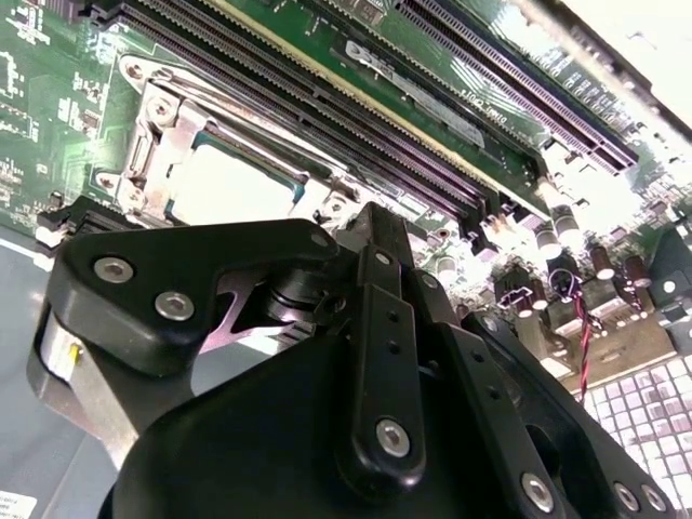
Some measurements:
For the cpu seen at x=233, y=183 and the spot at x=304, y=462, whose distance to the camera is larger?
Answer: the cpu seen at x=233, y=183
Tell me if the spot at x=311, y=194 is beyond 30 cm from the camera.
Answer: no
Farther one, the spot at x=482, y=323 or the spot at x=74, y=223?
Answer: the spot at x=74, y=223
